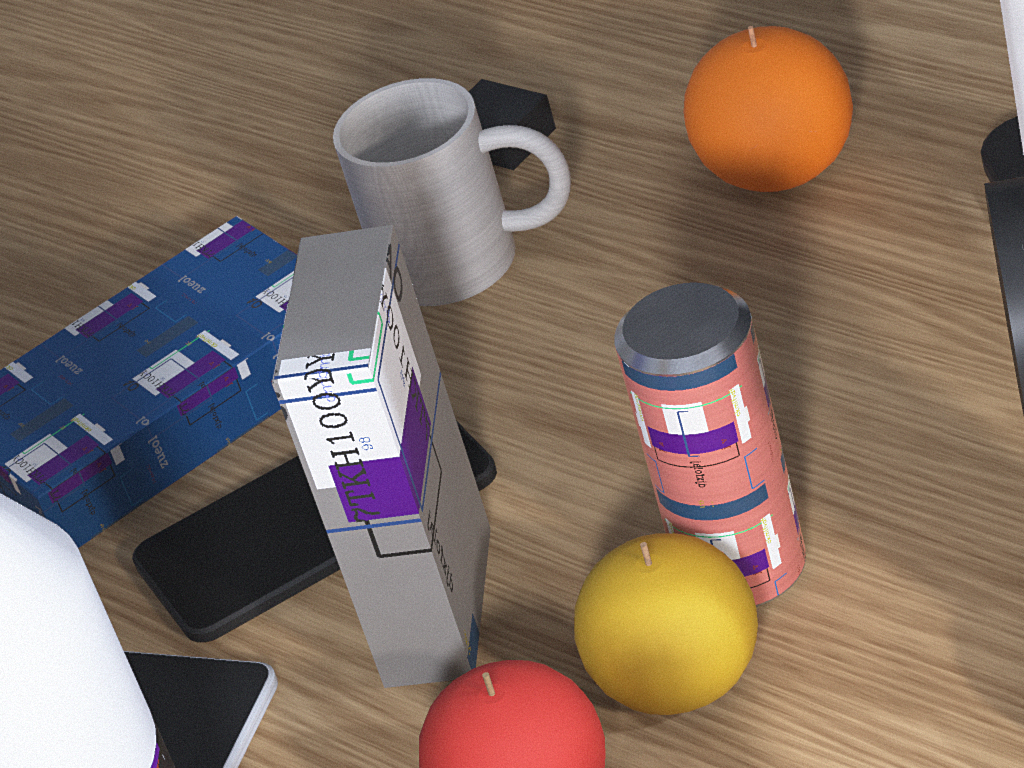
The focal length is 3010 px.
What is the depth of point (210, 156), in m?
1.548
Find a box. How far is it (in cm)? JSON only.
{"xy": [384, 455], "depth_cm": 113.8}
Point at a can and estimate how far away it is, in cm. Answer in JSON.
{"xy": [712, 430], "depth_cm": 114.4}
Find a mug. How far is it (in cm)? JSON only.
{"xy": [441, 184], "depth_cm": 136.7}
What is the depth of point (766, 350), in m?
1.329
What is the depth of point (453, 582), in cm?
119.9
